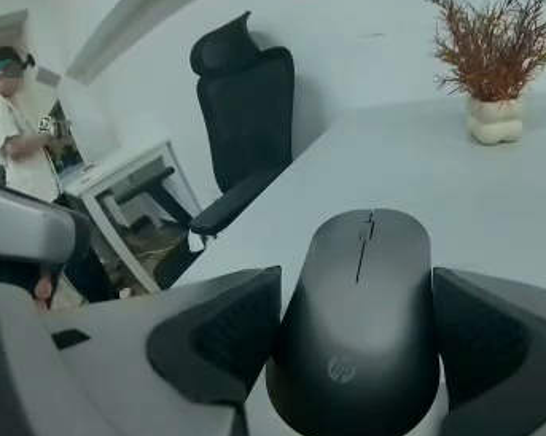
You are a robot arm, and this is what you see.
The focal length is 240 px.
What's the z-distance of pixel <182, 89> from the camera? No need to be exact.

Estimated at 44 in.

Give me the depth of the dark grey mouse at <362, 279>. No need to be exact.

I'd say 4 in.

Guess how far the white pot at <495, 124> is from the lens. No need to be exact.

Approximately 10 in.

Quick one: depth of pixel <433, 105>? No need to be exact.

I'd estimate 20 in.

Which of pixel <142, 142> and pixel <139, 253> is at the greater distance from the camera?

Pixel <139, 253> is deeper.

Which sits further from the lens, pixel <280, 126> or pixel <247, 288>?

Pixel <280, 126> is farther.

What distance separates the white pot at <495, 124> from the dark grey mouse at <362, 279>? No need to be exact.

Close to 16 in.

